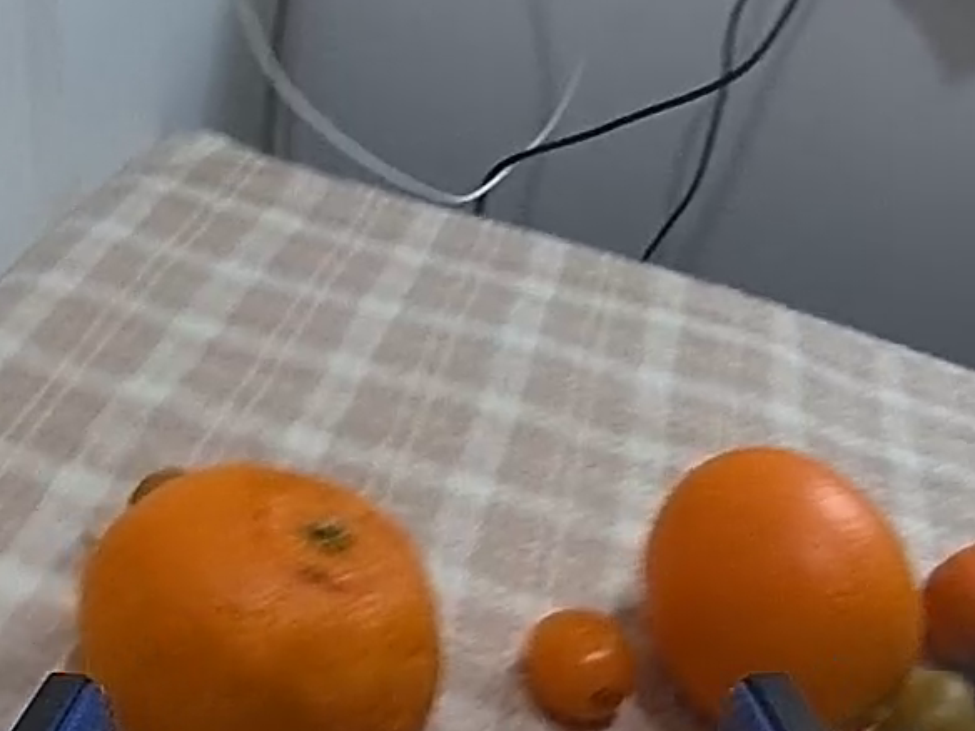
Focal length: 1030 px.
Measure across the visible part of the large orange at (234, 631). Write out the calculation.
Physical size ≈ 6.9 cm
Endpoints: (79, 631), (438, 631)
Size in the image = 438 − 79 = 359 px
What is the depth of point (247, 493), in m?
0.199
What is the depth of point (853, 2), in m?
0.467
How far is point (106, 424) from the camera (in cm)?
28.3
